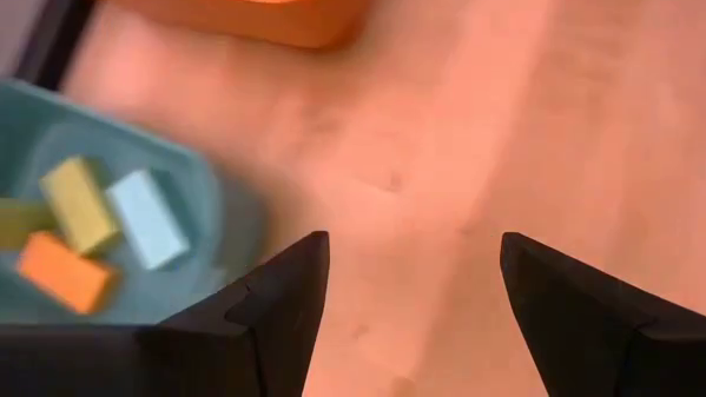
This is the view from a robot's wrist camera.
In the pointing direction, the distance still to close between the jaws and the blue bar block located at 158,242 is 10.9 centimeters.
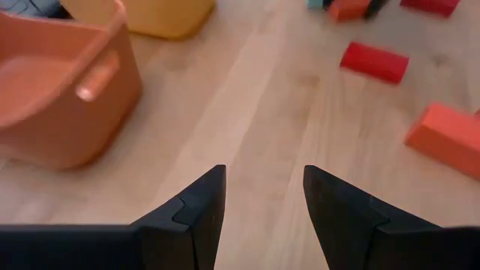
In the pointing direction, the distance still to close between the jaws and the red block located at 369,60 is 16.1 centimeters.
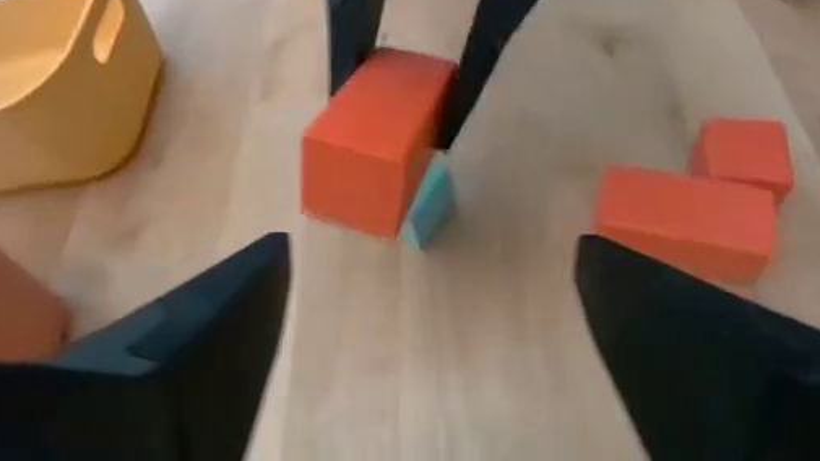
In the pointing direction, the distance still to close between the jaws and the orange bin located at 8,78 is 27.6 centimeters.
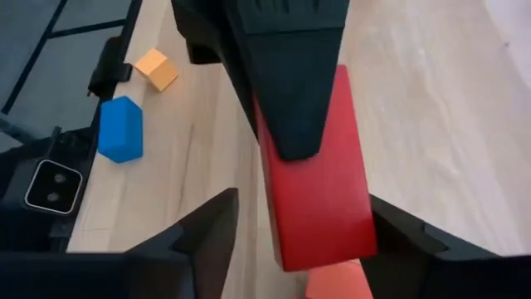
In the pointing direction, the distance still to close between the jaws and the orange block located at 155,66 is 21.3 centimeters.
